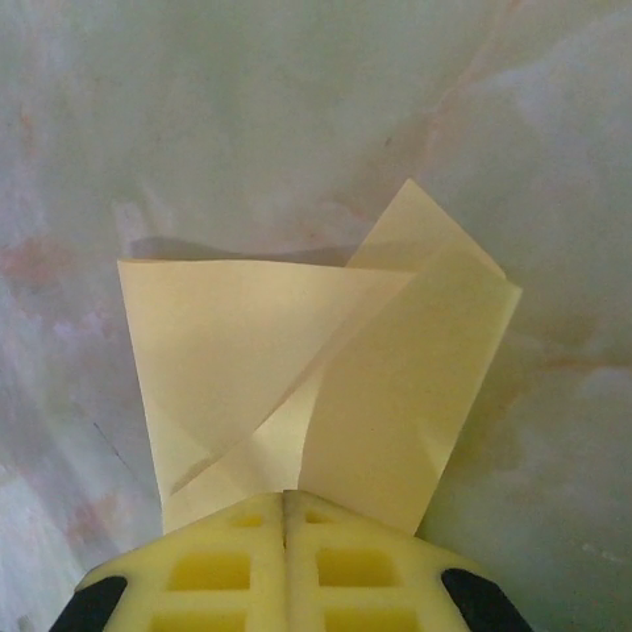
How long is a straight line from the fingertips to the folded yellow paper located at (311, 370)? 3.0 cm
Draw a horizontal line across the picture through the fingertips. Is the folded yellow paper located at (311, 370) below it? no
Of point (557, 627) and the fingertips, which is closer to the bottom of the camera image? point (557, 627)
